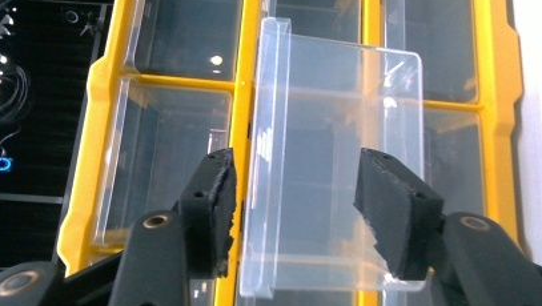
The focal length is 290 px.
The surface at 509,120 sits 21.2 centimeters from the camera.
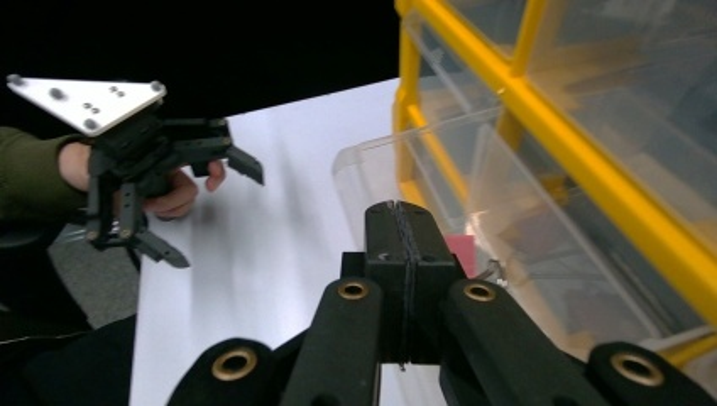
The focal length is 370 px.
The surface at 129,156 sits 28.9 centimeters from the camera.
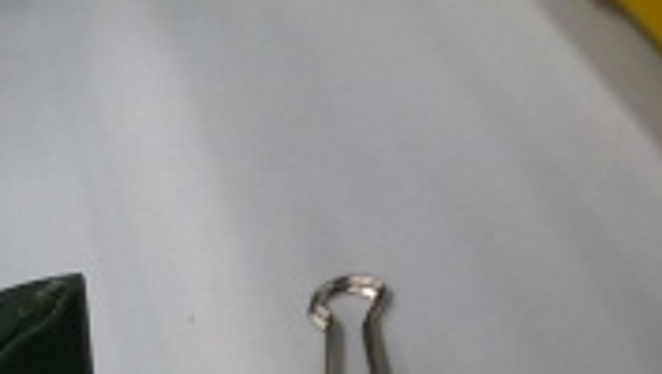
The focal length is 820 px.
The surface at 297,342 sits 19.6 centimeters from the camera.
